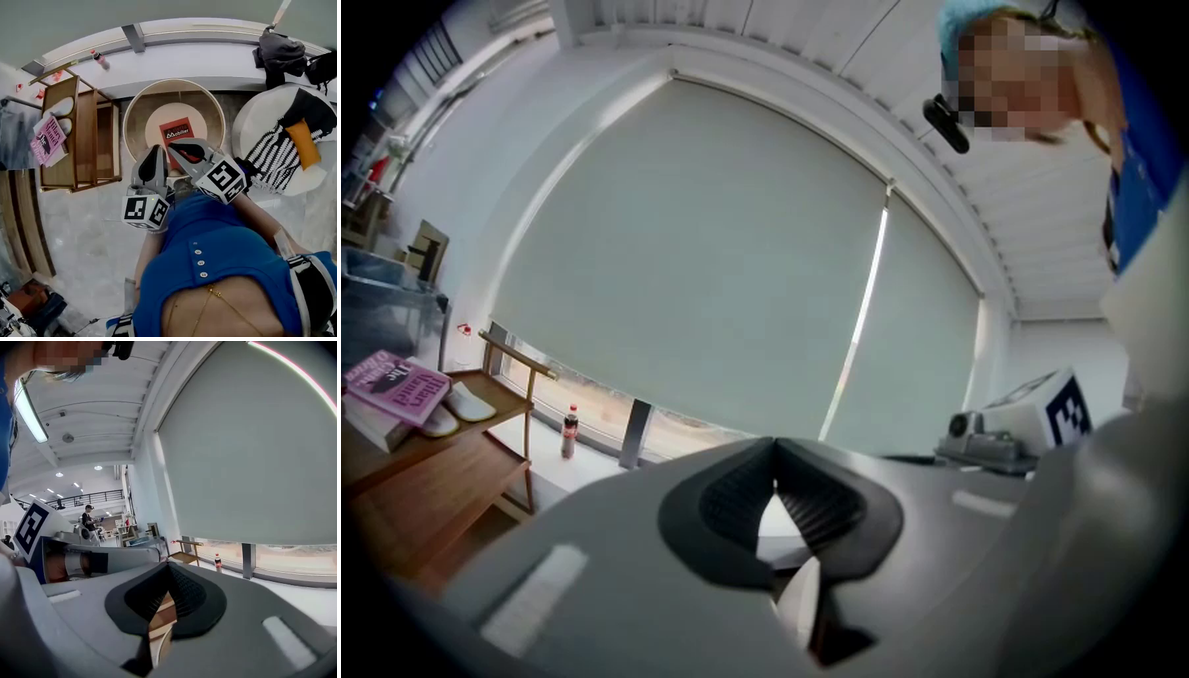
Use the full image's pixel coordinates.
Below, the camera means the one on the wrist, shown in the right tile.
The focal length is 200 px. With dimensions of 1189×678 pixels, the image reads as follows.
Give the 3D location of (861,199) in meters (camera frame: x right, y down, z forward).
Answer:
(0.561, -0.876, 1.033)

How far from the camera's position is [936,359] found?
126.2 centimetres

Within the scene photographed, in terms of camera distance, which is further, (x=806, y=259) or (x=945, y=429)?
(x=945, y=429)

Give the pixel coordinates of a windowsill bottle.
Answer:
(568, 431)

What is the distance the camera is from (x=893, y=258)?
1.104 metres

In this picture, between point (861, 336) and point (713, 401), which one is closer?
point (713, 401)

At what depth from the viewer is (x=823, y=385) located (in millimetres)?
933

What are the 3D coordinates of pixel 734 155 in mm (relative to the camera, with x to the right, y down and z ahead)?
(-192, -925, 783)

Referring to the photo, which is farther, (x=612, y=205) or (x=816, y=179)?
(x=816, y=179)

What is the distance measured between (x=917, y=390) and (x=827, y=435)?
77.6 centimetres

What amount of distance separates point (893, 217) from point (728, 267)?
3.942ft

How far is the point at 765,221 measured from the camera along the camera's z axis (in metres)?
0.835

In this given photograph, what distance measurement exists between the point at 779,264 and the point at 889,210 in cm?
97.1

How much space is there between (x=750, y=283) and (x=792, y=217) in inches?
16.21

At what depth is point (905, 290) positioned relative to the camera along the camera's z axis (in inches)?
44.70

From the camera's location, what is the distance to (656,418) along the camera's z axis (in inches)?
33.38

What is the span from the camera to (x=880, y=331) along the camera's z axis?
105.4cm

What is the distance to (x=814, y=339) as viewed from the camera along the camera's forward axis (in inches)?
36.01
